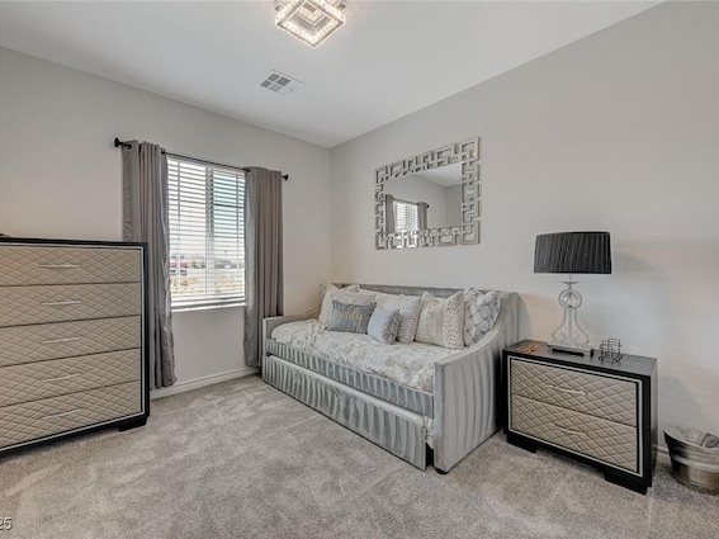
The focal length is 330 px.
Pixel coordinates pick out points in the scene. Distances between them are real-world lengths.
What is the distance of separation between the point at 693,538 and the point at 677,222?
1591 millimetres

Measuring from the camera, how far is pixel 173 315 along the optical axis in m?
3.02

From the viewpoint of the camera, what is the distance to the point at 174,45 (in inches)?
88.6

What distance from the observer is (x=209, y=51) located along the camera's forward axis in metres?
2.33

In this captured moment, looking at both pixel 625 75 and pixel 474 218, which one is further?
pixel 474 218

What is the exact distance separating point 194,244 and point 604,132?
136 inches

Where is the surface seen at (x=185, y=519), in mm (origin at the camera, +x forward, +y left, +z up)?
(1523, 820, -1175)

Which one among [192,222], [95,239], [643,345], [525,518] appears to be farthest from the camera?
[192,222]

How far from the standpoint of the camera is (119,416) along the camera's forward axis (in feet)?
7.49

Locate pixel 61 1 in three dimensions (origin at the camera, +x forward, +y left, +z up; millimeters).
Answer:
(1856, 1740, 1558)

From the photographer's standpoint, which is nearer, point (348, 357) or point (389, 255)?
point (348, 357)

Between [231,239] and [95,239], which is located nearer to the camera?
[95,239]

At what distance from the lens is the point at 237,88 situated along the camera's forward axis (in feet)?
9.28

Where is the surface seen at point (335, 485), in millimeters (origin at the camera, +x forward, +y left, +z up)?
(1797, 136, -1173)

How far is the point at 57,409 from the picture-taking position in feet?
6.70

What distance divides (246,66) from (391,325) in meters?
2.32

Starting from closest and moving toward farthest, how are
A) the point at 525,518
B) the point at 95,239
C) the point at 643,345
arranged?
the point at 525,518 → the point at 643,345 → the point at 95,239

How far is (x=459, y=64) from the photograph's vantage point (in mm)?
2561

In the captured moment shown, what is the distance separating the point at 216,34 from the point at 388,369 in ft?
8.24

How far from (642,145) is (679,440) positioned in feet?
5.65

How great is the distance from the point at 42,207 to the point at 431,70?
313 cm

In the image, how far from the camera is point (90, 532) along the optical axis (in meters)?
1.42

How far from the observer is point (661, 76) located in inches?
81.3
